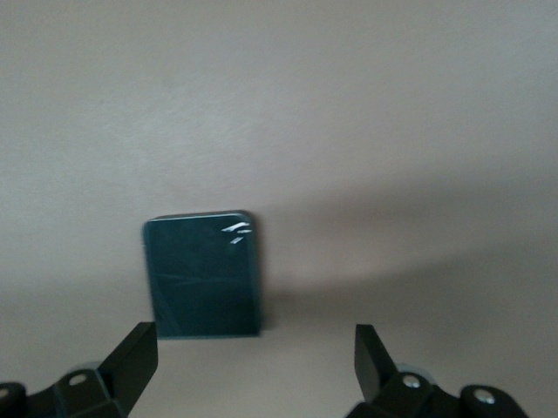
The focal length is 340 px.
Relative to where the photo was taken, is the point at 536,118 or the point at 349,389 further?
the point at 349,389

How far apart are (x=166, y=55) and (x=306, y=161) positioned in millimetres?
117

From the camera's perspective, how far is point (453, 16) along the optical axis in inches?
8.05

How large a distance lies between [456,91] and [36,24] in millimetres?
282

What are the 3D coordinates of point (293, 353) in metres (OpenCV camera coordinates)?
(0.009, 0.102, 0.238)

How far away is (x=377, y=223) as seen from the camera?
22.2 centimetres

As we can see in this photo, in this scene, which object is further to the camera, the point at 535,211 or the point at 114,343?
the point at 114,343

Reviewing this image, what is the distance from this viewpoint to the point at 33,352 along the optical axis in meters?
0.257

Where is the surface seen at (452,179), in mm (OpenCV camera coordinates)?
(110, -20, 215)

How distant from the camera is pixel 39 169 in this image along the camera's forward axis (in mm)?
239

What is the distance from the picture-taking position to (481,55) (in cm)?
20.5

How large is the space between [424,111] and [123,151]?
0.202 metres

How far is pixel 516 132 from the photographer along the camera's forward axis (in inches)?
8.20

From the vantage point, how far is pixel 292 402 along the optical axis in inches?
9.53

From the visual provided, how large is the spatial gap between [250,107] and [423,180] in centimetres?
12.2

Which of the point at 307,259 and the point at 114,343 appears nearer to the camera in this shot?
the point at 307,259

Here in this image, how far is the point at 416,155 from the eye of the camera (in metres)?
0.215

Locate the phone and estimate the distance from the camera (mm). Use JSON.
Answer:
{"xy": [201, 275], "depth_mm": 223}
